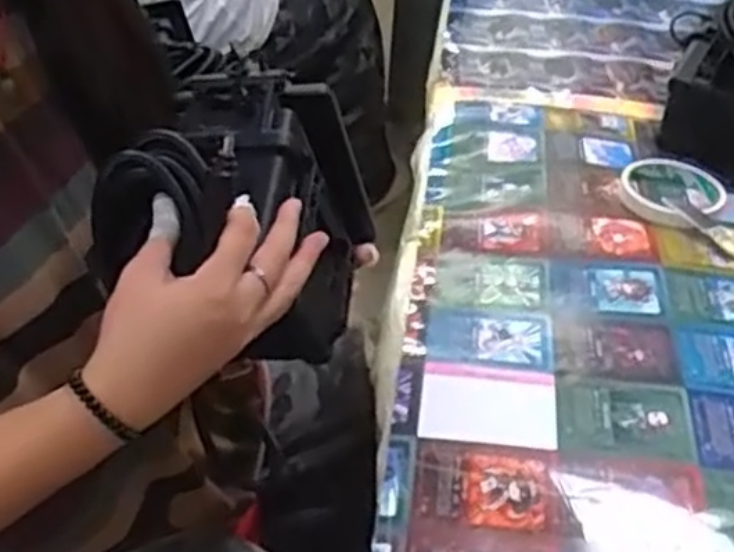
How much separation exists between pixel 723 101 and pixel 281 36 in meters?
0.91

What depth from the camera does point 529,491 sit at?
0.59 metres

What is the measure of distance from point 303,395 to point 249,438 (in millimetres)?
73

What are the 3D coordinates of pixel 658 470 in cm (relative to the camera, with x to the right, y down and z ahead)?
(18.4, 12.2, 60.4)

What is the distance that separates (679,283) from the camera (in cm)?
73.0

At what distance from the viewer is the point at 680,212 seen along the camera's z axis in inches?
31.07

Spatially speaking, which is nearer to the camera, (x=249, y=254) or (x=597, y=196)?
(x=249, y=254)

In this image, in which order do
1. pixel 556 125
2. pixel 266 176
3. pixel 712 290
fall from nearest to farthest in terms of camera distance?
pixel 266 176, pixel 712 290, pixel 556 125

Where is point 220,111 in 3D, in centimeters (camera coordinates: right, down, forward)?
(-9.3, -10.5, 59.4)

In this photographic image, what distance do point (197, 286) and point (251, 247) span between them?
37 millimetres

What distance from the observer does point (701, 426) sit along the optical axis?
629 mm

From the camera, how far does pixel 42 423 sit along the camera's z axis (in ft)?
1.62

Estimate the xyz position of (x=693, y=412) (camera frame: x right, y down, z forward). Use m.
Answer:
(0.219, 0.090, 0.637)

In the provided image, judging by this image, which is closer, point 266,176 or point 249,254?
point 249,254

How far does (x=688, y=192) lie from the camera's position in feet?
2.67

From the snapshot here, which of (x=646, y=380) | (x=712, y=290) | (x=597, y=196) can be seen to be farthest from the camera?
(x=597, y=196)

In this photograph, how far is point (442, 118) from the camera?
92.1 cm

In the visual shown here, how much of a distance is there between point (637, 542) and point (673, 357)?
0.15 meters

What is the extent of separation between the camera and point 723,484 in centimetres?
59.8

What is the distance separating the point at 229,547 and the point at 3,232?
1.056 feet

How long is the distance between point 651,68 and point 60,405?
0.74 m

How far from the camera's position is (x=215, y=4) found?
142.8 cm
